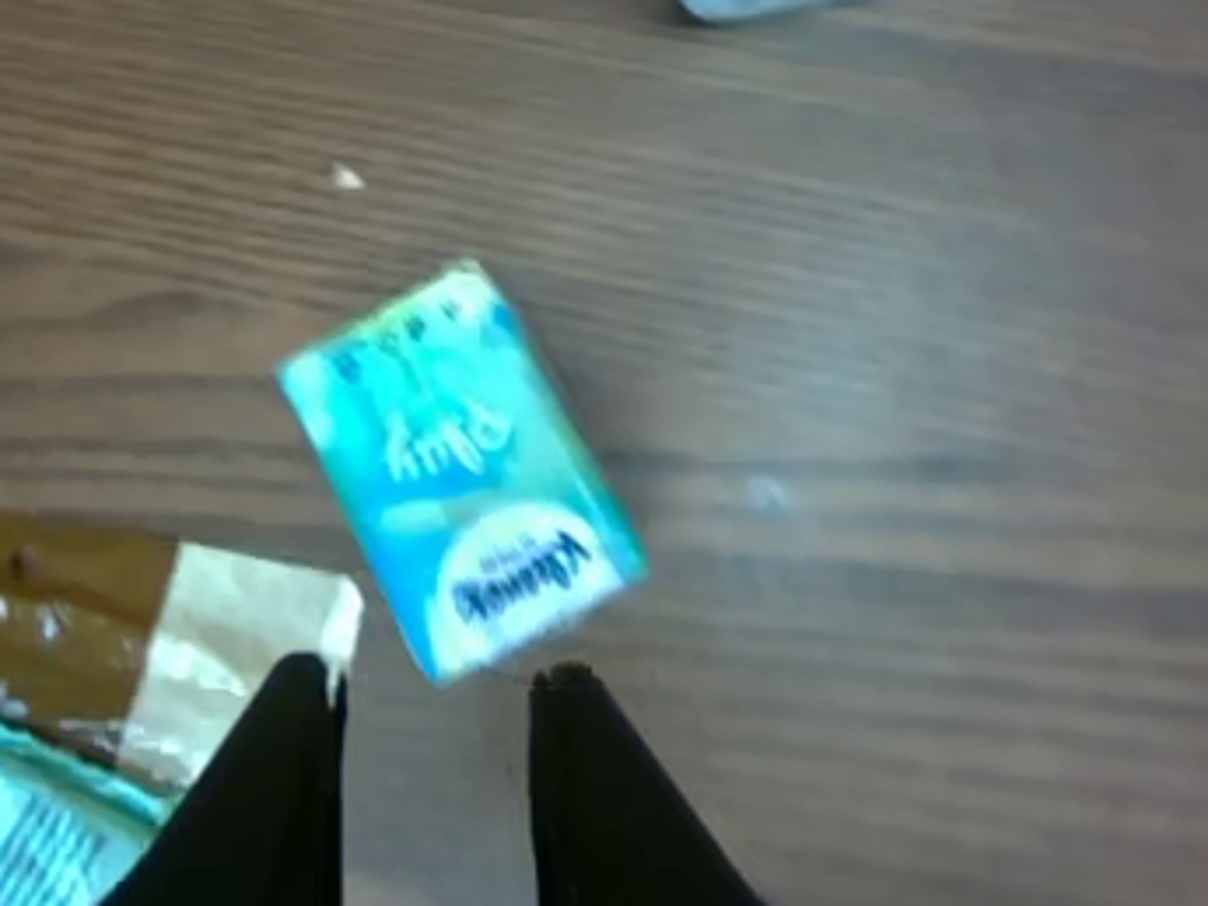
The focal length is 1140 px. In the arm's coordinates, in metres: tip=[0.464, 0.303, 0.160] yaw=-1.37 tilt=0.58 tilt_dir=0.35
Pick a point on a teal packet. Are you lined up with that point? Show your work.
Teal packet: at (460, 466)
Going straight down, the gripper lands at: (537, 570)
Offset right in the picture ≈ -0.015 m
Offset up in the picture ≈ 0.021 m
Picture right, in the arm's axes = (cos(yaw), sin(yaw)) = (cos(-1.37), sin(-1.37)) = (0.199, -0.980)
Picture up, in the arm's axes = (-sin(yaw), cos(yaw)) = (0.980, 0.199)
Move = offset right × picture right + offset up × picture up = -0.015 × (0.199, -0.980) + 0.021 × (0.980, 0.199) = (0.018, 0.019) m
Target = tip + move = (0.464, 0.303) + (0.018, 0.019) = (0.482, 0.322) m
Distance to move = √(0.018² + 0.019²) = 0.026 m
Lined up (within 0.02 m)? 0.026 ≥ 0.02, so no
